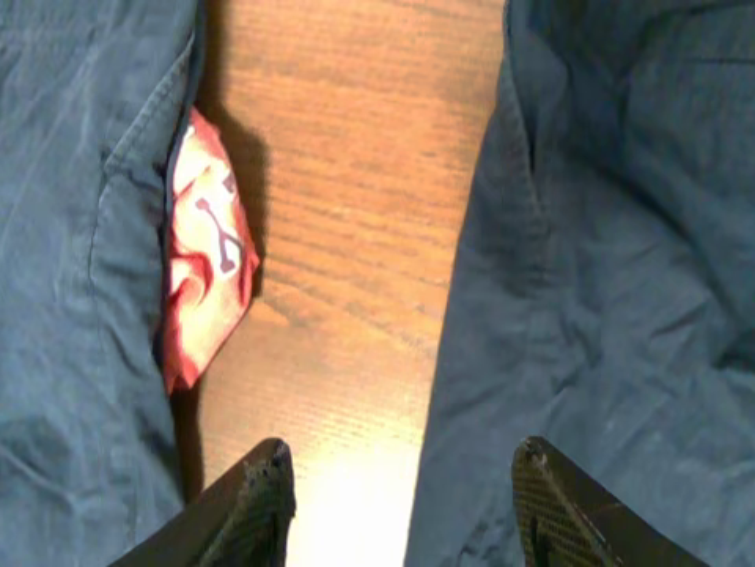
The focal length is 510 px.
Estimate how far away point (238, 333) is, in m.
0.290
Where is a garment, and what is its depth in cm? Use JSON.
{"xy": [213, 257], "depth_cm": 26.3}
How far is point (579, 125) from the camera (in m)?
0.274
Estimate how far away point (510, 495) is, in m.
0.261
